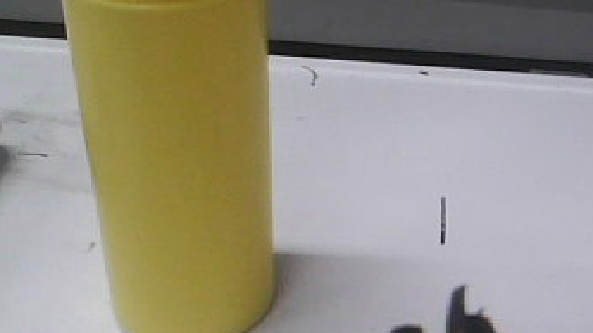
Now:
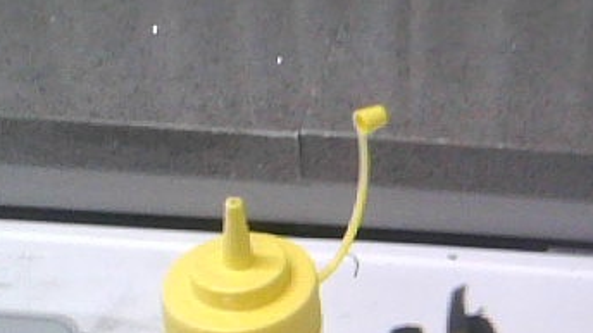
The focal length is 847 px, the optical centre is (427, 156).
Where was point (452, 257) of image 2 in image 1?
[424, 73]
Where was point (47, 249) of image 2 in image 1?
out of view
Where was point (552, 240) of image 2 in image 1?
[536, 60]
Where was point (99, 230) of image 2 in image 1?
[15, 37]
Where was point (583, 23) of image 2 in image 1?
out of view
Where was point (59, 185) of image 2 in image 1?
out of view
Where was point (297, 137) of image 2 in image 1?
out of view
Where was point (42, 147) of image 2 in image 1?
out of view
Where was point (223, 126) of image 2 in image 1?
out of view
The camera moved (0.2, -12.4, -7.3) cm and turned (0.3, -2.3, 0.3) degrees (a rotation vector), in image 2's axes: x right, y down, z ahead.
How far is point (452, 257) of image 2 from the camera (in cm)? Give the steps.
Match in image 1: (424, 73)
Lens distortion: small
With the camera's turn undone = (424, 73) rotated by (-0.3, 2.3, -0.3) degrees = (458, 77)
Parallax in y = 77 - 257 = -180 px
Pixels from centre = 77 - 156 = -79 px
Depth = (focal length × move down - pixels from centre × move ahead) / parallax = (847 × (-12.4) - (-79) × (-7.3)) / (-180) = (-10502.8 - 576.7) / (-180) = -11079.5 / (-180) = 61.6 cm
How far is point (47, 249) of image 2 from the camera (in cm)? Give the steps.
Match in image 1: out of view, so can't triangulate
Depth ≈ 60.0 cm
